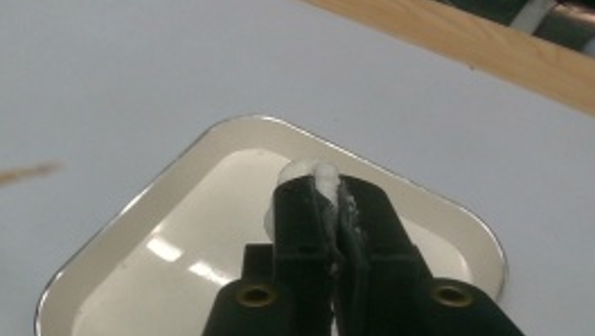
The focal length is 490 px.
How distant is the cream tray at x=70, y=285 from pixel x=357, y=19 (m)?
I get 0.285 m.
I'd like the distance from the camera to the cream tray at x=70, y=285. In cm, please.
The camera is 18.8 cm from the cream tray at x=70, y=285.
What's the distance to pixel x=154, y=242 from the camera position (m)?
Roughly 0.217 m.
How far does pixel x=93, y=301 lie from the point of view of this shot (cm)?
19.6 cm from the camera.
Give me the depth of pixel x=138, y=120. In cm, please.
Close to 26.9 cm.
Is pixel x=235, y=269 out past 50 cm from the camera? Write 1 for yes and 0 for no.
0
